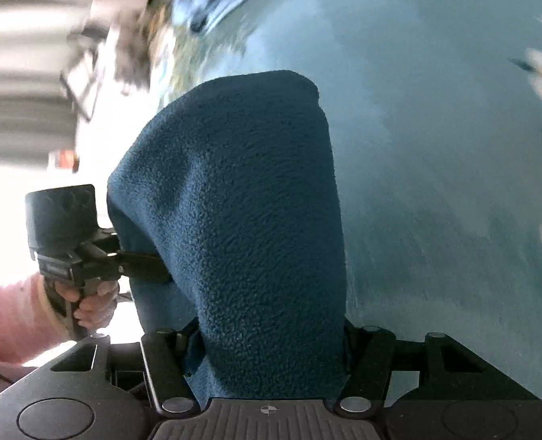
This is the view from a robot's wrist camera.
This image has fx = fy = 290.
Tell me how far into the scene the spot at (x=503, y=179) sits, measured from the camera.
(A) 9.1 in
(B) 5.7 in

(B) 5.7 in

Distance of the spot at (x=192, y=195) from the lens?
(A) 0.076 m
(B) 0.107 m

(B) 0.107 m

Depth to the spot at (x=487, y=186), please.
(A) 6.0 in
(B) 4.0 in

(A) 6.0 in

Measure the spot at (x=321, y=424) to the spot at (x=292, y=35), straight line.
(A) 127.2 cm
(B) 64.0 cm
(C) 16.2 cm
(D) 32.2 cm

(D) 32.2 cm

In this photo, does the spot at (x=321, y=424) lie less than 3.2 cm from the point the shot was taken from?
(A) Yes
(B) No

(B) No

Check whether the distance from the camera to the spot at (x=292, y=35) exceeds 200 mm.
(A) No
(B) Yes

(B) Yes

